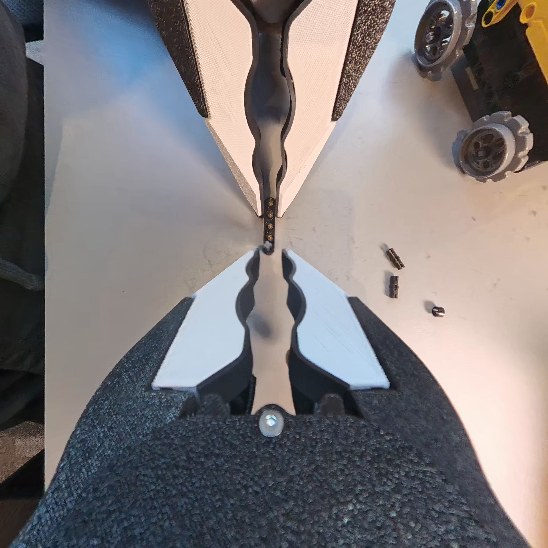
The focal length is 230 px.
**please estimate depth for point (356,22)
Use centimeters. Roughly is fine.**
9 cm

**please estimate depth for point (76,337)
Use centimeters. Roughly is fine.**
16 cm

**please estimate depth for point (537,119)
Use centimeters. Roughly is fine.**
13 cm

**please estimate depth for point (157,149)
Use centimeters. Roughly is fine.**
16 cm

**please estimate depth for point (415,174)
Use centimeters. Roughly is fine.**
16 cm

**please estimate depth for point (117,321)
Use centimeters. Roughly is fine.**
16 cm

